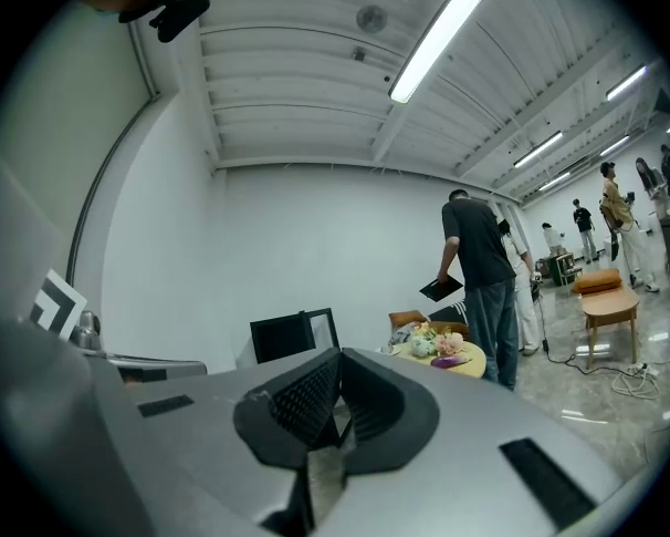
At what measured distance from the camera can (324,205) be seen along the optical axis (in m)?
1.776

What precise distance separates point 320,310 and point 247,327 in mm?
656

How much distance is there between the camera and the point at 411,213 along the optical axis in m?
2.101

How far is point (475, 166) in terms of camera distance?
210.6 cm

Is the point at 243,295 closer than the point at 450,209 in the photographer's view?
No

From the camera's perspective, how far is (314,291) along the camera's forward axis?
4.989 ft

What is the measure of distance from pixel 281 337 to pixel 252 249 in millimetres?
857

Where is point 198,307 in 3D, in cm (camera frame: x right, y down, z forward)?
(-101.5, 28.8, 103.8)

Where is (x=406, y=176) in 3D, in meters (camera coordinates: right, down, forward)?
(1.105, -1.435, 2.288)

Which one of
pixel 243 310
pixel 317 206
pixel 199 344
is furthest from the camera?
pixel 317 206

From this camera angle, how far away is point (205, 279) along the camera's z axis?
1214mm

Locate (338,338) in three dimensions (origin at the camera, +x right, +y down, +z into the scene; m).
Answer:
(0.033, 0.641, 1.471)

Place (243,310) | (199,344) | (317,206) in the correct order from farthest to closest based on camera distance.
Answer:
(317,206), (243,310), (199,344)

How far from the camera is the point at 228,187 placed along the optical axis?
60.87 inches

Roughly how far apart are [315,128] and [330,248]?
1341 millimetres

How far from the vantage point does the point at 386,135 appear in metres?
1.548

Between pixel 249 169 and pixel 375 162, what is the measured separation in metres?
1.555

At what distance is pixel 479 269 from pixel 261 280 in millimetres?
1676

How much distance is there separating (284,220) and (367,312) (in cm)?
123.3

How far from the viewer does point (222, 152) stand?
1420 millimetres

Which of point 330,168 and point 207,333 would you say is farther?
point 330,168

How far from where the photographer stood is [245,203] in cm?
155.7

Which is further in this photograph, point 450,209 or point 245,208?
point 245,208
